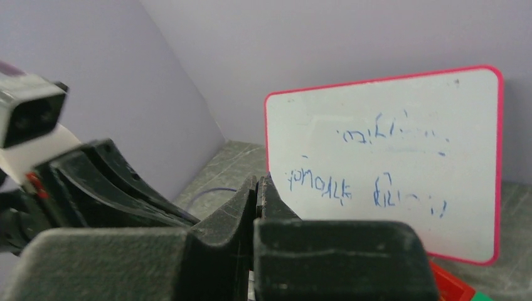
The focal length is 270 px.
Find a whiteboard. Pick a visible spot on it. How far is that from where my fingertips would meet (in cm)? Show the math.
Where the fingertips would meet: pixel (260, 183), depth ≈ 14.9 cm
Whiteboard: pixel (383, 145), depth ≈ 47.5 cm
Forward = object depth − fingertip depth = 47.5 − 14.9 = 32.6 cm
Right of the fingertips ≈ 20.2 cm
Down from the fingertips ≈ -2.5 cm
Straight-line distance = √(forward² + right² + down²) = √(32.6² + 20.2² + (-2.5)²) = 38.4 cm
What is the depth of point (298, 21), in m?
0.541
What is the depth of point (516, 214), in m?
0.474
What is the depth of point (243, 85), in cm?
77.8
